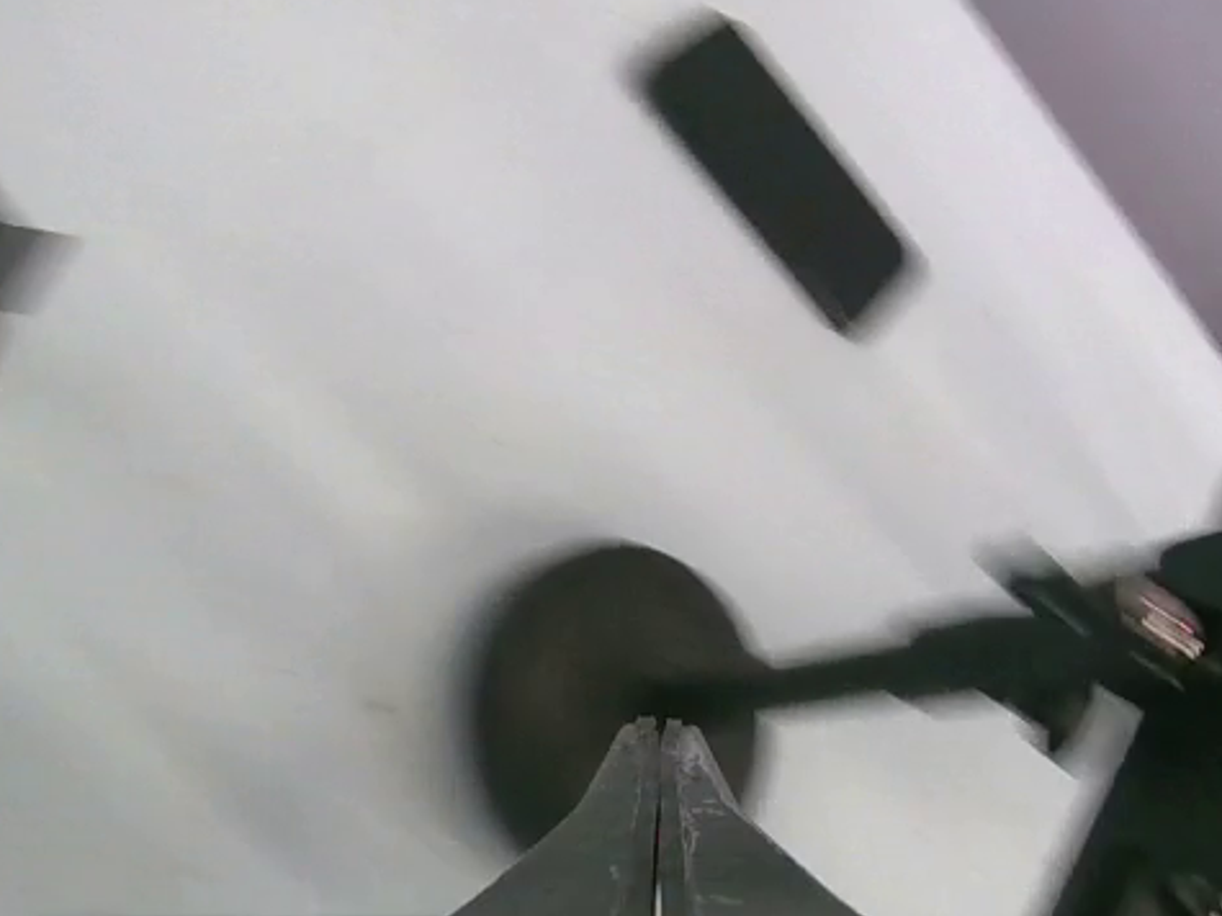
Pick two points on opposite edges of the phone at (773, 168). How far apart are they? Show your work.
True size: about 14.0 cm
Edge pixels: (677, 42), (876, 302)
Size in pixels = sqrt((876 - 677)^2 + (302 - 42)^2) = 327 px
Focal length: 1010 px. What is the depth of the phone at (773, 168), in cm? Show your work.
Depth = focal length * true size / size in pixels = 1010 * 14.0 / 327 = 43.2 cm
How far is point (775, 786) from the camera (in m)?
0.365
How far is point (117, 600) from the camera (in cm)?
27.1
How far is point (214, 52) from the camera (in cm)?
32.6
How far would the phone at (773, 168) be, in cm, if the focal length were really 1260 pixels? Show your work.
Depth = focal length * true size / size in pixels = 1260 * 14.0 / 327 = 53.9 cm
